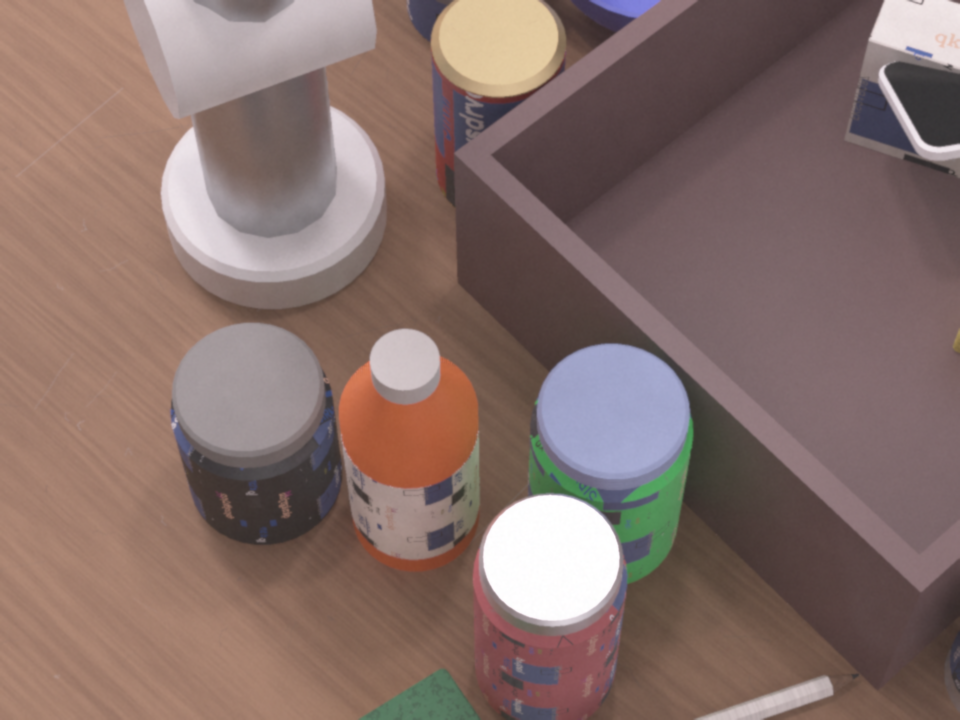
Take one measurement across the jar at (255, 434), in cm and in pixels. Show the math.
Physical span: about 7.3 cm
Opposite edges: (178, 447), (335, 421)
Span in pixels = sqrt((335 - 178)^2 + (447 - 421)^2) = 159 px
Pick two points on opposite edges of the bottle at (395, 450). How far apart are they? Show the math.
Physical span: about 6.0 cm
Opposite edges: (344, 453), (478, 447)
Span in pixels = sqrt((478 - 344)^2 + (453 - 447)^2) = 134 px
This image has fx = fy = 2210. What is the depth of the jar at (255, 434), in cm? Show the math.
Distance = focal length * physical span / span in pixels = 2210 * 7.3 / 159 = 101.5 cm
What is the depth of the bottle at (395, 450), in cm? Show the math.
Distance = focal length * physical span / span in pixels = 2210 * 6.0 / 134 = 99.0 cm
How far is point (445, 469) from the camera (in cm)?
98.3
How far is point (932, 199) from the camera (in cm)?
116.9
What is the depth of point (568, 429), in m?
0.97
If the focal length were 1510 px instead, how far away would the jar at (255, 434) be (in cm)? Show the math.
Distance = focal length * physical span / span in pixels = 1510 * 7.3 / 159 = 69.3 cm
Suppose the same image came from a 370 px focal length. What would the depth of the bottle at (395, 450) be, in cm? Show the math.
Distance = focal length * physical span / span in pixels = 370 * 6.0 / 134 = 16.6 cm
